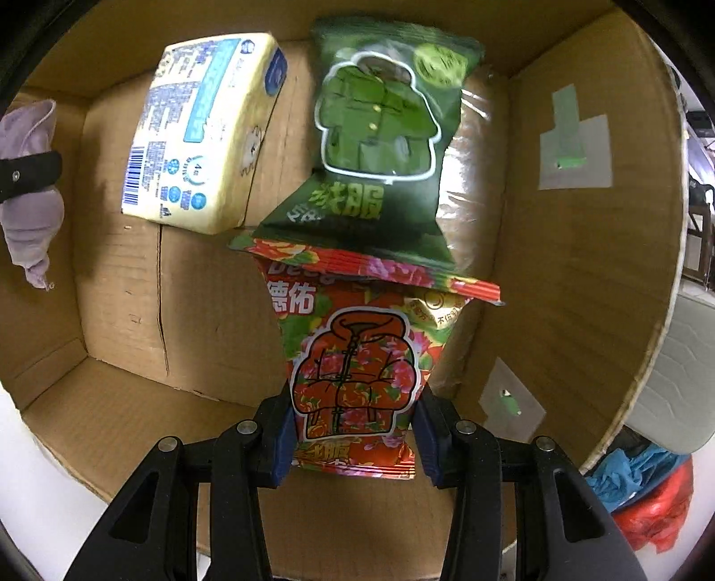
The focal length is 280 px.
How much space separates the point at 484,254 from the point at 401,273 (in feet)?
0.36

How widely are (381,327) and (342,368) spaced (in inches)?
0.72

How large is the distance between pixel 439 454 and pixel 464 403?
0.11m

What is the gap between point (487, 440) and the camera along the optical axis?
65 mm

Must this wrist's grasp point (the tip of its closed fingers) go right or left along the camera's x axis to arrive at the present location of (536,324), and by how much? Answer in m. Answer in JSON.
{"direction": "right", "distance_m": 0.082}

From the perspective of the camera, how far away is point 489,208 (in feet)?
0.48

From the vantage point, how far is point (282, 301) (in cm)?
7.6

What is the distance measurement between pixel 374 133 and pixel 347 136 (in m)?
0.01

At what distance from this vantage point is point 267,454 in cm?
6.5

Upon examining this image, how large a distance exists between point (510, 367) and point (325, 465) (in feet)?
0.34

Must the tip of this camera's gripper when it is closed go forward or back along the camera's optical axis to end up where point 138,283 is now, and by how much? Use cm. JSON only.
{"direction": "forward", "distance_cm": 4.1}

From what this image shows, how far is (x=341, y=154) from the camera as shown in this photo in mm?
132

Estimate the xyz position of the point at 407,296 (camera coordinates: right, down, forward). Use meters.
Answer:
(0.014, -0.001, 0.075)

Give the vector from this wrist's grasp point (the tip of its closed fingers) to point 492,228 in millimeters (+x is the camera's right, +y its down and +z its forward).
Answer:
(82, -81, 20)

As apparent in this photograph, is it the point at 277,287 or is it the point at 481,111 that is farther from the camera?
the point at 481,111

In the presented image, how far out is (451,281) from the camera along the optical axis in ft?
0.23

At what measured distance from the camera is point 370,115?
12.6 cm

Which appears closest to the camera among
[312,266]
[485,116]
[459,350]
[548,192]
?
[312,266]

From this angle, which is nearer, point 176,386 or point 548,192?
point 548,192

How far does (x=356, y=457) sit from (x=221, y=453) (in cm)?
6.1

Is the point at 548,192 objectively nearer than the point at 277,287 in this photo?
No

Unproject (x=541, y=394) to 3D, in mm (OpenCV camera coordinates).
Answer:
(81, 40, 95)

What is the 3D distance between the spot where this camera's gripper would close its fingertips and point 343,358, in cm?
5.1

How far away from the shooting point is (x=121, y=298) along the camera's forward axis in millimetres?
173

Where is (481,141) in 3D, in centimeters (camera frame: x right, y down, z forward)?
(7.6, -9.7, 13.4)

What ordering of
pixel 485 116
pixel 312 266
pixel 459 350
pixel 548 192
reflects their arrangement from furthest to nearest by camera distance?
pixel 459 350, pixel 485 116, pixel 548 192, pixel 312 266

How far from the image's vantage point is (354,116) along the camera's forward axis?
0.414 feet
